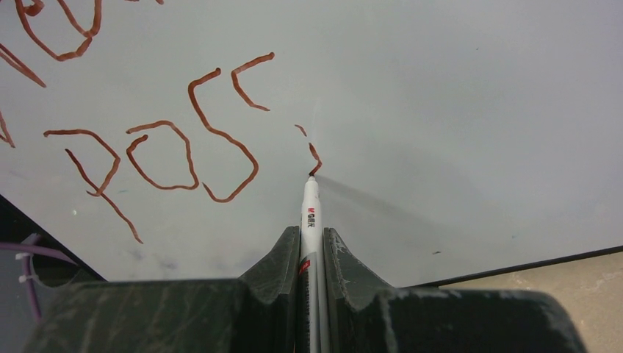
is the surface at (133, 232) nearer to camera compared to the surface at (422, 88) no
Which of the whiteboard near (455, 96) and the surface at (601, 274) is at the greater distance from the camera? the surface at (601, 274)
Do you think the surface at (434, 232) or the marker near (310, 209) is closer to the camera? the marker near (310, 209)
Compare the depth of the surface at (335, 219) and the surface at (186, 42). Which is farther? the surface at (335, 219)
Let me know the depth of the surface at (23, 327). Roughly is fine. 39 centimetres
